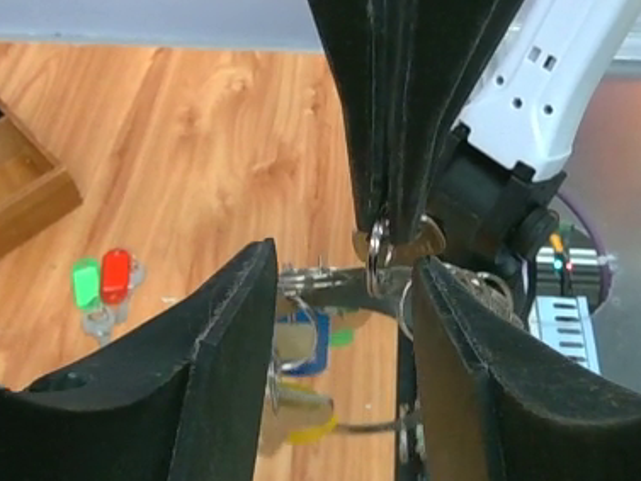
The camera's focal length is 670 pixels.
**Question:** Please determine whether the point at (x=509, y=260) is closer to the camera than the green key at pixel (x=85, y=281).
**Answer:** Yes

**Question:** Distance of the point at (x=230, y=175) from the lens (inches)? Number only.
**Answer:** 23.4

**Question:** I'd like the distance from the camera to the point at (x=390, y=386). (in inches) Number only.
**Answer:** 19.2

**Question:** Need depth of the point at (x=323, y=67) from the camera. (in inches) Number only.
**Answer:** 26.2

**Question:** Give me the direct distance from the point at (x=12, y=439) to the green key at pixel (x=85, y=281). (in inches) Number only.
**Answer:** 20.5

